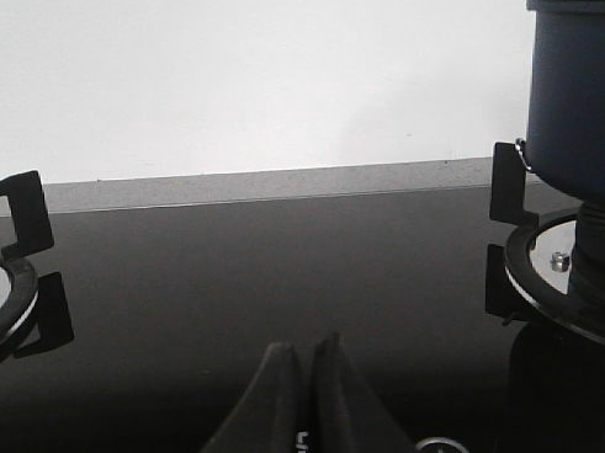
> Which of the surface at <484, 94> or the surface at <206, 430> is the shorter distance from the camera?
The surface at <206, 430> is closest.
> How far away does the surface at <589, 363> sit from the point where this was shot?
I'd estimate 26.5cm.
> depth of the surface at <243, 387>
Around 26.6cm.
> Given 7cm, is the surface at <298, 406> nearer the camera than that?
No
